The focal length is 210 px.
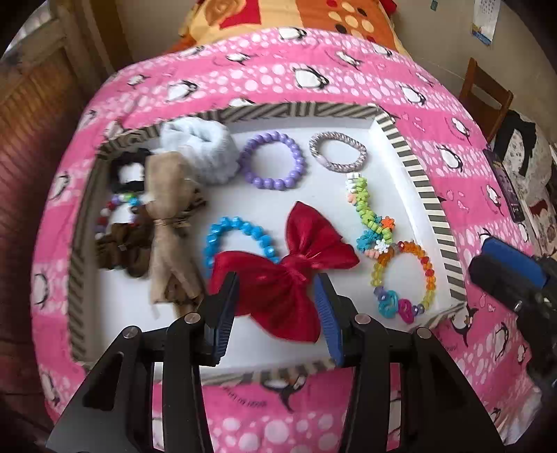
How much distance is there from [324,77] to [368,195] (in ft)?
0.726

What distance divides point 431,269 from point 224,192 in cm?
20.4

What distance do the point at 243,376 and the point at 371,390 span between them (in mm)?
90

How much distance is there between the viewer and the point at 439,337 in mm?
139

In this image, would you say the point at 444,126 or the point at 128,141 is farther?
the point at 444,126

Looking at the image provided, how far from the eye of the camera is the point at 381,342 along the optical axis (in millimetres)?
62

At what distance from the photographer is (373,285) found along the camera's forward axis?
157mm

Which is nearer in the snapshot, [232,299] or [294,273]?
[232,299]

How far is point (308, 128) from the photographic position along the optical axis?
22.1cm

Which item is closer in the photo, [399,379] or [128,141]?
[399,379]

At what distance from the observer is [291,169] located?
198 millimetres

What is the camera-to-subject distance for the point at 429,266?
160 mm

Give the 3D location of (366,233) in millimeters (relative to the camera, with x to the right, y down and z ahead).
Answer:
(75, 4, 165)

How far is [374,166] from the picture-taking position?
0.676 feet

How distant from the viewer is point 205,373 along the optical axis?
12.4 centimetres

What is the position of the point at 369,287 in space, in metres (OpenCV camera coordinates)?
(0.076, 0.048, 0.158)

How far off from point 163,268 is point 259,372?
91 mm

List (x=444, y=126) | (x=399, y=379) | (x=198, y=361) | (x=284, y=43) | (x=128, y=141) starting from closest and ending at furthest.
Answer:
(x=198, y=361), (x=399, y=379), (x=128, y=141), (x=444, y=126), (x=284, y=43)

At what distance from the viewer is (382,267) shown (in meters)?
0.160

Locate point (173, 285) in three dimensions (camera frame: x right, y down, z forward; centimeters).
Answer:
(-6.7, 3.8, 12.7)

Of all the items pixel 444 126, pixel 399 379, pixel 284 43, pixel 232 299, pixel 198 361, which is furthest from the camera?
pixel 284 43

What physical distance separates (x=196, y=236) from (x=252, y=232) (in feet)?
0.156

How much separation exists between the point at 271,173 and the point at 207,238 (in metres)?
0.084
